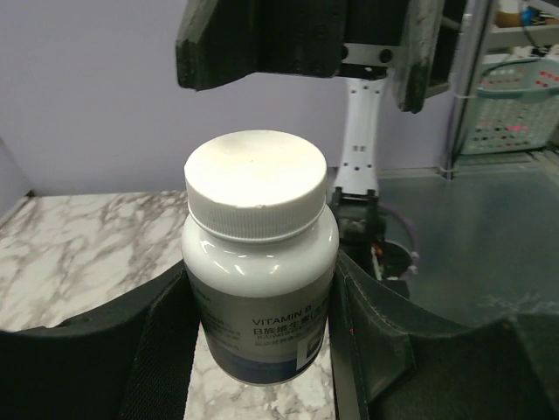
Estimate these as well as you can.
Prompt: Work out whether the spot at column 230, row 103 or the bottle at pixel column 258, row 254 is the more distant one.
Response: The spot at column 230, row 103 is further.

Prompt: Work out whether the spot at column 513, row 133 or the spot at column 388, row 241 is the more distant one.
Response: The spot at column 513, row 133 is further.

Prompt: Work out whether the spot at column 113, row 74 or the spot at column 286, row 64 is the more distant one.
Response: The spot at column 113, row 74 is further.

